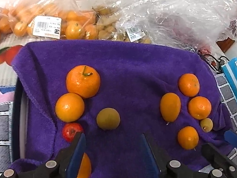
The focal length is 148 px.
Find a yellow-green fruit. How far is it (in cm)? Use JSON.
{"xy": [108, 119], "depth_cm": 17.0}
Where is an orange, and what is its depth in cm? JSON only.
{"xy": [84, 168], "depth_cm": 13.3}
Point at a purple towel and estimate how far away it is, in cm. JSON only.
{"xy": [134, 65], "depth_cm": 24.2}
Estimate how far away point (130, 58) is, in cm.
23.6
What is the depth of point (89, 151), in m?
0.163
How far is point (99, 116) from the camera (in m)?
0.171
